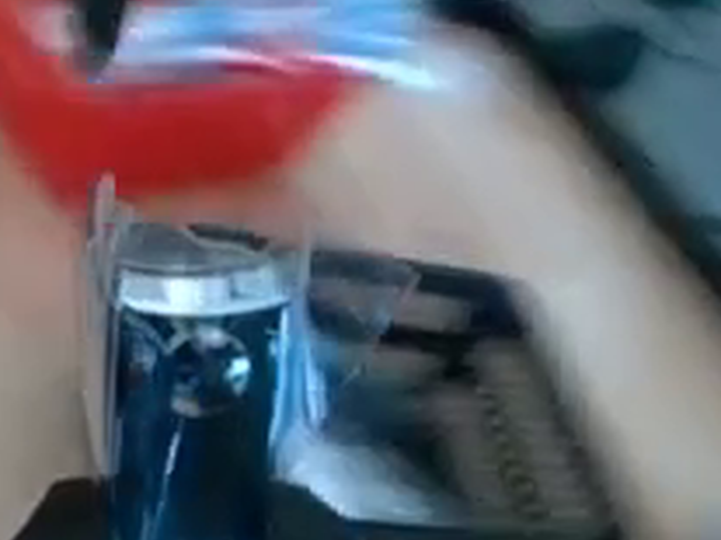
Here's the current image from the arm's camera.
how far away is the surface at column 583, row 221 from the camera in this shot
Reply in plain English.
About 23.1 inches from the camera.
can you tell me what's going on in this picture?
it's a blurry close-up of a shiny dark blue cylinder-like object with clear plastic around it, a red thing above it, and a pale, out-of-focus shape across the right side.
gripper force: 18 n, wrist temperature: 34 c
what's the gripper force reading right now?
18 n
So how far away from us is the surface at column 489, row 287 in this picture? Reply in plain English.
Roughly 16.1 inches.
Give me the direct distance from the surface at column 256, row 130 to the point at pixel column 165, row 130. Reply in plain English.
1.7 inches
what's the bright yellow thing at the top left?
the thing at the top left is actually red, not yellow.
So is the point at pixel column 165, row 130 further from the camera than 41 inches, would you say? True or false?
False.
